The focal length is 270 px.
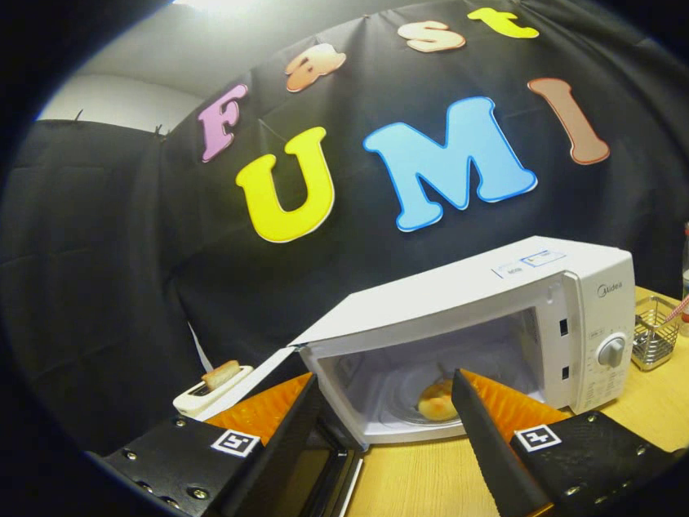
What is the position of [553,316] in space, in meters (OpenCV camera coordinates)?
(0.189, 0.060, 0.185)

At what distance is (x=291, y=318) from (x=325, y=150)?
523 millimetres

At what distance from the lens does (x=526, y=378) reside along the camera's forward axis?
28.1 centimetres

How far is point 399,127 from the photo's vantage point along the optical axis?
57.0 centimetres

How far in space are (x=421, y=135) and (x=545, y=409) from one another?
0.637m

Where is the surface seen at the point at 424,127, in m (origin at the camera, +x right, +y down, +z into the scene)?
(0.177, -0.364, 0.546)

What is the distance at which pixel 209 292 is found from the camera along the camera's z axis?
31.54 inches

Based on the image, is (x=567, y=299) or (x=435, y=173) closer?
(x=567, y=299)

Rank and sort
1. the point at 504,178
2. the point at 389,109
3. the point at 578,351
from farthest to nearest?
the point at 389,109 > the point at 504,178 > the point at 578,351

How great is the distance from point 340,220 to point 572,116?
68.4 centimetres

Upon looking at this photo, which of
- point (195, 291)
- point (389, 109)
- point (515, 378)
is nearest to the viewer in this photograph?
point (515, 378)

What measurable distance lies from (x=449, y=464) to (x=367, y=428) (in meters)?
0.135

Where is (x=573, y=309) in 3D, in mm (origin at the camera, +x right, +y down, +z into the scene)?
(202, 51, 169)

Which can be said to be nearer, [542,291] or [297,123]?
[542,291]

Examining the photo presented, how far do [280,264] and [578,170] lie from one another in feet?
2.648

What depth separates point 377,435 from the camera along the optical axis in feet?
0.945

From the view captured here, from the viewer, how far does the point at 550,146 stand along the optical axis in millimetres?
424

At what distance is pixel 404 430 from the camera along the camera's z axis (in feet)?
0.921

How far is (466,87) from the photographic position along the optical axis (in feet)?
1.588

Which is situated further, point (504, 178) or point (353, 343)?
point (504, 178)

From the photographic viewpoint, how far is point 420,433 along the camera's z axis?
0.268 meters

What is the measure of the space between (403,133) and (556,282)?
0.538m

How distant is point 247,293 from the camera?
75.6 cm
